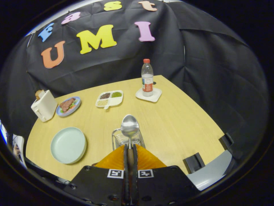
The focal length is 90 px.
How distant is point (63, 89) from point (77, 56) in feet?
1.404

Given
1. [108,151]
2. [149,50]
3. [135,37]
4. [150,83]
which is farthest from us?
[149,50]

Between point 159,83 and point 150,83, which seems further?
point 159,83

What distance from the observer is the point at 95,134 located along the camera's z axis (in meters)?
0.329

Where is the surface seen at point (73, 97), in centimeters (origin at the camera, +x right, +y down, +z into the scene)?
(-46.5, -4.6, 56.2)

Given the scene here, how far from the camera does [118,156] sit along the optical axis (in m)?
0.096

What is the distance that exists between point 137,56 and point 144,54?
0.247ft

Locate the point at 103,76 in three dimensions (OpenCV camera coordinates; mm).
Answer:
(-334, -301, 842)

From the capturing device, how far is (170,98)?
0.502 metres

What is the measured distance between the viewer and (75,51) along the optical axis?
1.946 ft

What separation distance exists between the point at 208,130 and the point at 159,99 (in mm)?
321

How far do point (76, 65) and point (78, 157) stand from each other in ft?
2.911

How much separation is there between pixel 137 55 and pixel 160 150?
0.897m

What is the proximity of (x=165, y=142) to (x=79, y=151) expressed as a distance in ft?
1.044

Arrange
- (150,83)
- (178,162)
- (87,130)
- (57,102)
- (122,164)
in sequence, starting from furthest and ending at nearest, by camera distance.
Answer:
(57,102) → (150,83) → (87,130) → (178,162) → (122,164)

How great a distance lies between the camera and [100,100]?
52.0 cm

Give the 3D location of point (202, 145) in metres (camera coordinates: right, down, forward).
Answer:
(0.240, 0.172, 0.228)

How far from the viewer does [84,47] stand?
0.608 m

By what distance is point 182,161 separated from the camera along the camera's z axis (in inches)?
7.82

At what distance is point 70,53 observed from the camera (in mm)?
580

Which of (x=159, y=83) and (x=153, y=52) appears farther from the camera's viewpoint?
(x=153, y=52)

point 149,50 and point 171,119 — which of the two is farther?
point 149,50

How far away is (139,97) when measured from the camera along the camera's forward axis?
51.2cm
